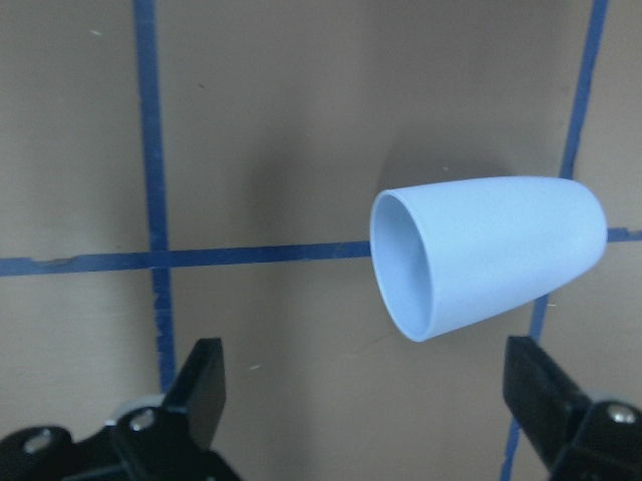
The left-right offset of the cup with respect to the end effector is 53 mm to the right.
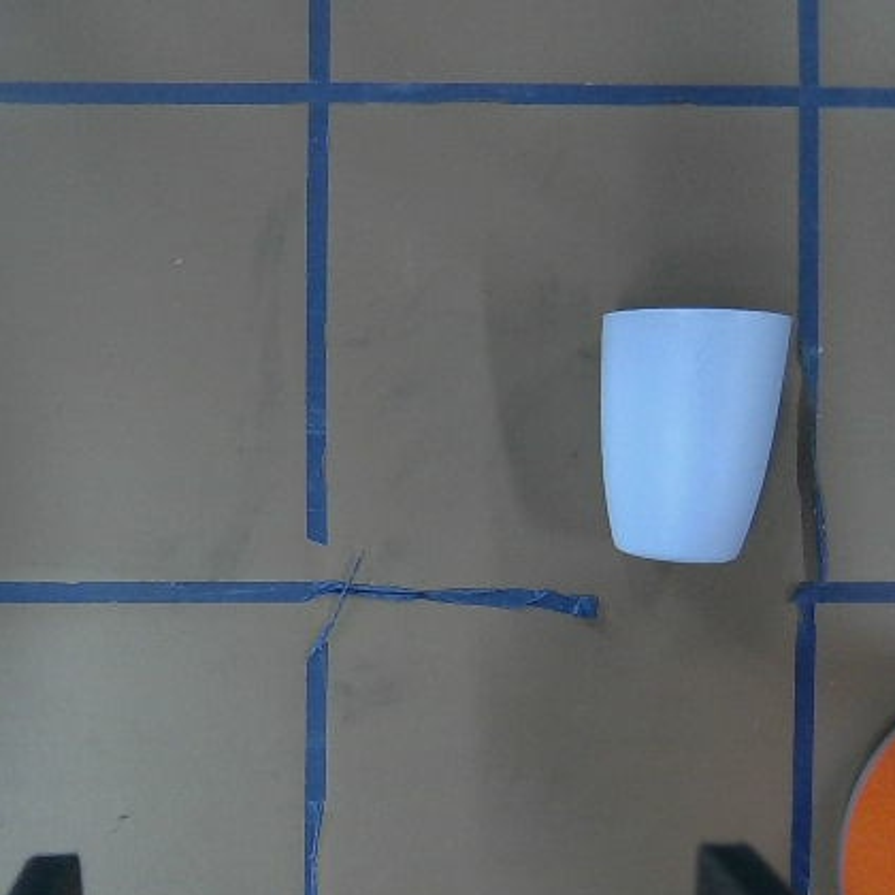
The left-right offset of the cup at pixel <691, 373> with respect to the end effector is 144 mm to the right.
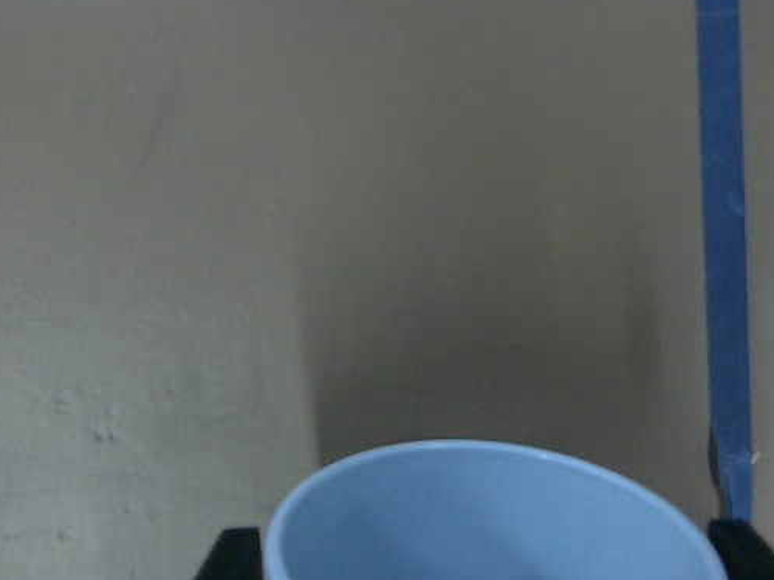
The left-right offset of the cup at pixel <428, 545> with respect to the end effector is 11 mm to the left.
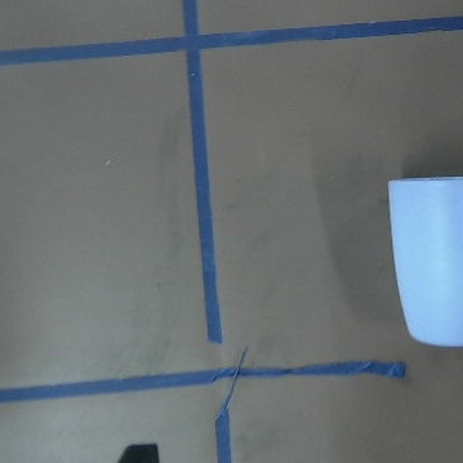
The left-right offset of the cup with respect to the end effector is 80 mm to the right.
